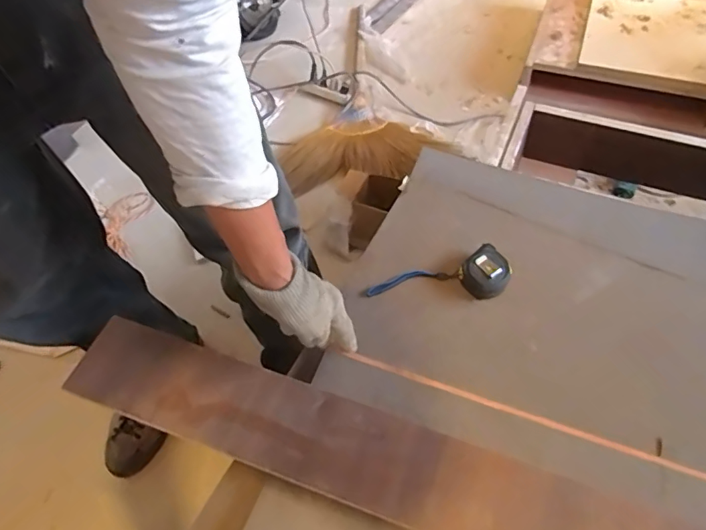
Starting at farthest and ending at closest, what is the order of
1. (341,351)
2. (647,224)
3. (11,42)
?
(647,224)
(341,351)
(11,42)

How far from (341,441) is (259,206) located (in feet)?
0.89

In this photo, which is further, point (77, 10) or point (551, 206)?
point (551, 206)

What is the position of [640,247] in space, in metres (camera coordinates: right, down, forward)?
(0.421, -0.026, 0.681)

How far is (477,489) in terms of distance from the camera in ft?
1.61

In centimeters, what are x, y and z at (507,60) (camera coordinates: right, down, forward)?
(46.2, -61.1, 142.1)

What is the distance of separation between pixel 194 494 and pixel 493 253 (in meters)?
0.66

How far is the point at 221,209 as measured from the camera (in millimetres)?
439

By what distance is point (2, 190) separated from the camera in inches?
18.94

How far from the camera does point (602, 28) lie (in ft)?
4.07

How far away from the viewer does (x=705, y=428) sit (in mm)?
537

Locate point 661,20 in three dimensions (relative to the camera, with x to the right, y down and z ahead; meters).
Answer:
(0.813, -0.641, 1.221)

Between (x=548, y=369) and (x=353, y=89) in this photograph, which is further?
(x=353, y=89)

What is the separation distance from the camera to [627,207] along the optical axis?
0.72 m

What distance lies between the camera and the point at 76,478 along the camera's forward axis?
995mm

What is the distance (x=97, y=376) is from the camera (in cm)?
58.4

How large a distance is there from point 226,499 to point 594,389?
0.44 metres

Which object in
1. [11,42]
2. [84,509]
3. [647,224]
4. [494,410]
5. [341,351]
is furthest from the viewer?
[84,509]

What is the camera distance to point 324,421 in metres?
0.55

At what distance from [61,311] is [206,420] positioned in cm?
24.8

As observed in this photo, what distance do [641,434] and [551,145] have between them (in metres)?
0.59

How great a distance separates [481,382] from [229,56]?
0.45 m

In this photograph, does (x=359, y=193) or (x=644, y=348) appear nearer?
(x=644, y=348)
